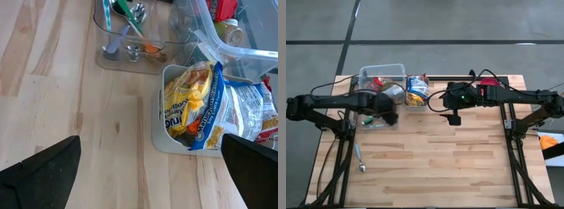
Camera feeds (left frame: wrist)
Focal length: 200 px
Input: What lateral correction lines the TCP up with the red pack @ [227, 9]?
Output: About 172 millimeters right, I think.
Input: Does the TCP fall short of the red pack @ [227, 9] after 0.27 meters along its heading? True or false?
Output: True
